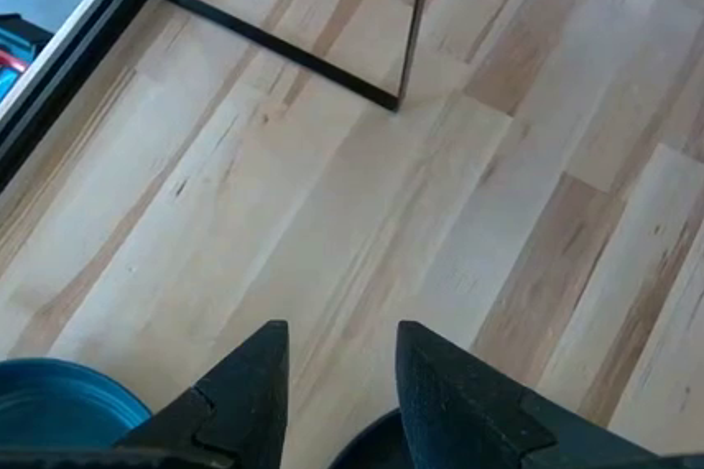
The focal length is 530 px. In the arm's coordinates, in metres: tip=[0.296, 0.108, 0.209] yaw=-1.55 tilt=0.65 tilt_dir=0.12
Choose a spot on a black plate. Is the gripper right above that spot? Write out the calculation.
Black plate: at (41, 403)
Spot straight below the gripper: (346, 394)
Gap right in the picture ≈ -0.181 m
Gap up in the picture ≈ -0.006 m
Picture right, in the arm's axes = (cos(yaw), sin(yaw)) = (cos(-1.55), sin(-1.55)) = (0.021, -1.000)
Picture up, in the arm's axes = (-sin(yaw), cos(yaw)) = (1.000, 0.021)
Move = gap right * picture right + gap up * picture up = -0.181 * (0.021, -1.000) + (-0.006) * (1.000, 0.021) = (-0.010, 0.181) m
Goal = tip + move = (0.296, 0.108) + (-0.010, 0.181) = (0.286, 0.289) m
Distance to move = sqrt((-0.010)^2 + 0.181^2) = 0.181 m
Lined up (within 0.02 m)? 0.181 >= 0.02, so no
